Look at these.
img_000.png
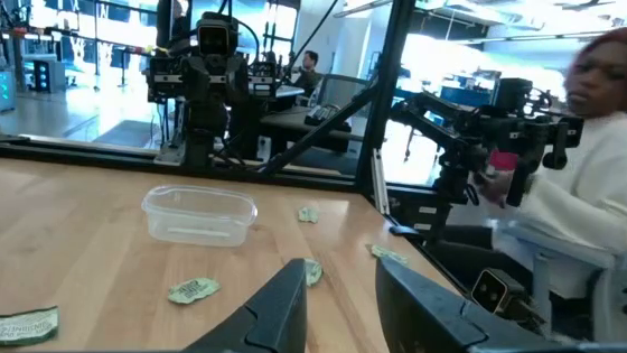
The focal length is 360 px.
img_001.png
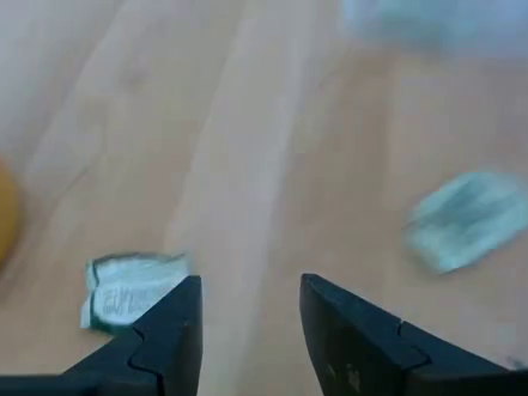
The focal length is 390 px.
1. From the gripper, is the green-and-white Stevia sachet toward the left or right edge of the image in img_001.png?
Right
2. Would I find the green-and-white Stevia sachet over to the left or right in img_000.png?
Left
